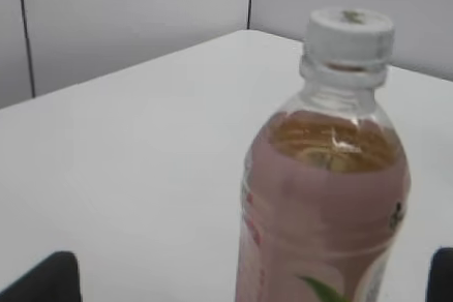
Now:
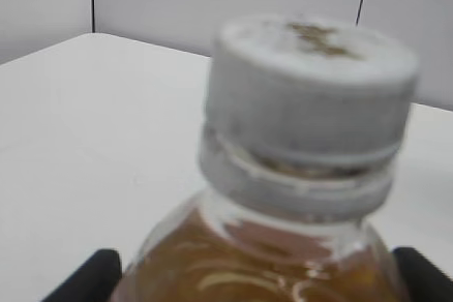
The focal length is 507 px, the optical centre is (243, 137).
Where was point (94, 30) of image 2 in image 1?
[249, 27]
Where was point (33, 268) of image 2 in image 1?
[194, 192]
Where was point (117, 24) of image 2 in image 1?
[269, 22]
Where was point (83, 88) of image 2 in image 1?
[236, 73]
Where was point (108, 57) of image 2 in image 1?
[257, 50]
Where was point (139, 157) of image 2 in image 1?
hidden
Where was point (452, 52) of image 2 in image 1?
out of view
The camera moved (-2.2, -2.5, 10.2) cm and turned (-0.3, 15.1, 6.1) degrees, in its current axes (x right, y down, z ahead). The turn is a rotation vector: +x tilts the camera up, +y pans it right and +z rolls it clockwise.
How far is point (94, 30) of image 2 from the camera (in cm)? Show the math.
Match in image 1: (249, 27)
Lens distortion: small
With the camera's turn undone = (249, 27) rotated by (0.3, -15.1, -6.1) degrees = (100, 28)
Shift in x = 100 − 94 = 6 px, too small to triangulate
Estimated depth ≈ 79.2 cm
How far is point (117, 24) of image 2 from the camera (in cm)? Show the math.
Match in image 1: (269, 22)
Lens distortion: small
With the camera's turn undone = (269, 22) rotated by (0.3, -15.1, -6.1) degrees = (121, 21)
Shift in x = 121 − 117 = 4 px, too small to triangulate
Estimated depth ≈ 76.8 cm
